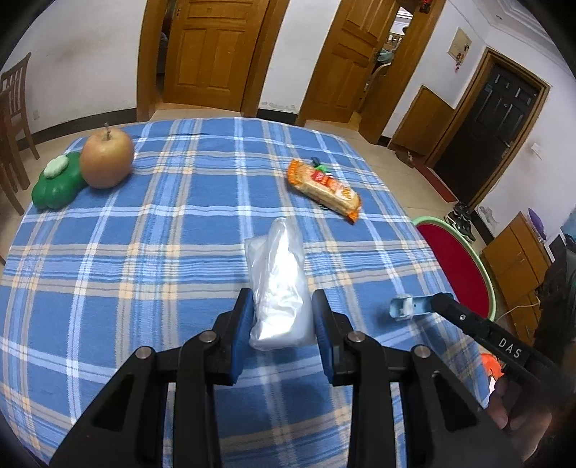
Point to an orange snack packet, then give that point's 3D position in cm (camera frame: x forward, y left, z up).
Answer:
(324,189), at (24.4, -4.4, 5.5)

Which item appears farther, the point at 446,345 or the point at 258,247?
the point at 446,345

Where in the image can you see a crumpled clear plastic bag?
[279, 281]

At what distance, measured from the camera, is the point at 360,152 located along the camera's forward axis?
1814 mm

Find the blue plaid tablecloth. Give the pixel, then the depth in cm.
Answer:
(162, 234), 17.5 cm

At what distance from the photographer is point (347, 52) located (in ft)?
4.836

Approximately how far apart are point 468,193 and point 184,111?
10.175 ft

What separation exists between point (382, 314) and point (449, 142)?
306.2cm

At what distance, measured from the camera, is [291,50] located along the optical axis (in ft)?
3.899

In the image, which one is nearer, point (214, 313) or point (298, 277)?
point (298, 277)

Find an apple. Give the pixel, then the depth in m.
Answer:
(106, 162), 0.157 m

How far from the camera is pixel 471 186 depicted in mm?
1863

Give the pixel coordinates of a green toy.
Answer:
[58,182]

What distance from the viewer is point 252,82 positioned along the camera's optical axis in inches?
54.34

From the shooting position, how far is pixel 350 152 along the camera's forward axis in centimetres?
39.0

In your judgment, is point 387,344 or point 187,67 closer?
point 387,344

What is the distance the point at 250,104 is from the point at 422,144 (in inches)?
82.75

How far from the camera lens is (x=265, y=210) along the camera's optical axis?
0.227 meters

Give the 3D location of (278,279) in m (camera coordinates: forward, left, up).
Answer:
(0.110, 0.004, -0.021)

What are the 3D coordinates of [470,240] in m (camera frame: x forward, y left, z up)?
(1.480, -1.674, -0.021)

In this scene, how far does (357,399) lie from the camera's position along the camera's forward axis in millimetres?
47

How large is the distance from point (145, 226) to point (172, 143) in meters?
0.158
